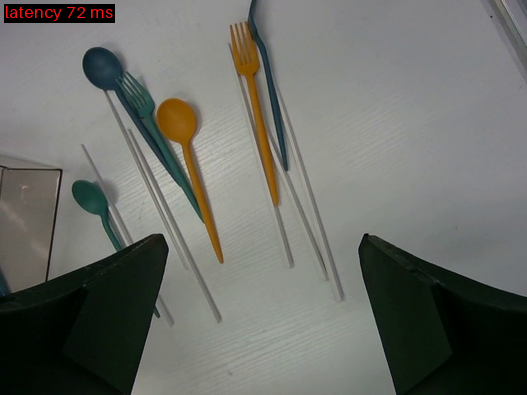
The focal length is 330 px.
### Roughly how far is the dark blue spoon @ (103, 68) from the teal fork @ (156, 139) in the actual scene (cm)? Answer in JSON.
{"estimate_cm": 9.8}

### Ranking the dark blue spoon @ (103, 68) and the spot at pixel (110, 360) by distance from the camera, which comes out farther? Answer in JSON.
{"estimate": "dark blue spoon @ (103, 68)"}

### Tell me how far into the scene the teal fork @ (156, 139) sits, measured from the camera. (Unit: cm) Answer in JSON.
{"estimate_cm": 34.4}

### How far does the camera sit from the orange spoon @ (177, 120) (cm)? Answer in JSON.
{"estimate_cm": 33.1}

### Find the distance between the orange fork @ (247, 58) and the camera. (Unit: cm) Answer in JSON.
{"estimate_cm": 31.6}

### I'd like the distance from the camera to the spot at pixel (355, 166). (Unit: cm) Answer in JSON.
{"estimate_cm": 30.5}

